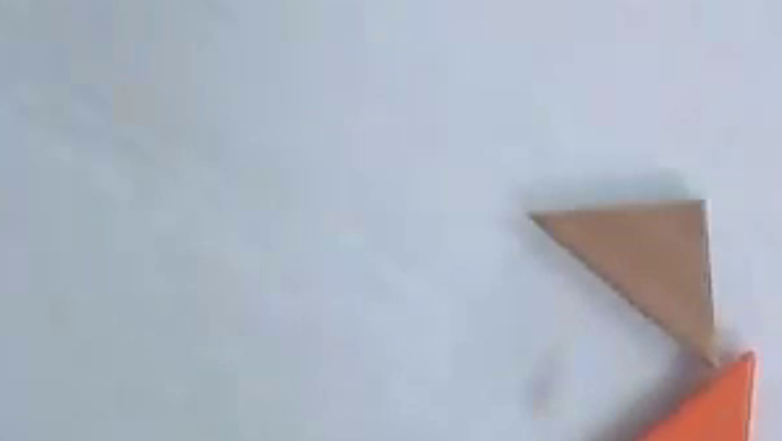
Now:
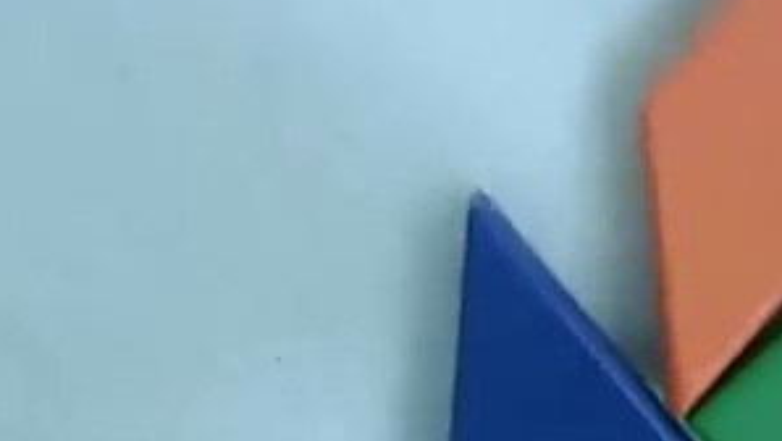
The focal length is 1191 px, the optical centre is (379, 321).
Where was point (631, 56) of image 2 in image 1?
out of view
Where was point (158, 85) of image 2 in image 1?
[304, 427]
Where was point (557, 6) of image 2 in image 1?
[528, 437]
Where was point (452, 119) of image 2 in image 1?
out of view
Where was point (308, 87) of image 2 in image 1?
out of view
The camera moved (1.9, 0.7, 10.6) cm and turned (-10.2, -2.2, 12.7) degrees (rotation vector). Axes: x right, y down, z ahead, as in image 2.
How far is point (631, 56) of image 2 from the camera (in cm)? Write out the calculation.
In image 1: out of view, so can't triangulate
Depth by eye ≈ 12.8 cm
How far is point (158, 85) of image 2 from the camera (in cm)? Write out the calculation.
In image 1: (304, 427)
Lens distortion: small
Without the rotation = (304, 427) rotated by (10.2, 2.2, -12.7) degrees = (351, 225)
Disparity in x = 351 − 158 = 193 px
Pixels from centre = 351 − 379 = -28 px
Depth = (focal length × move right − pixels from centre × move ahead) ÷ disparity = (1191 × 1.9 − (-28) × 10.6) ÷ 193 = (2262.9 − (-296.8)) ÷ 193 = 2559.7 ÷ 193 = 13.3 cm
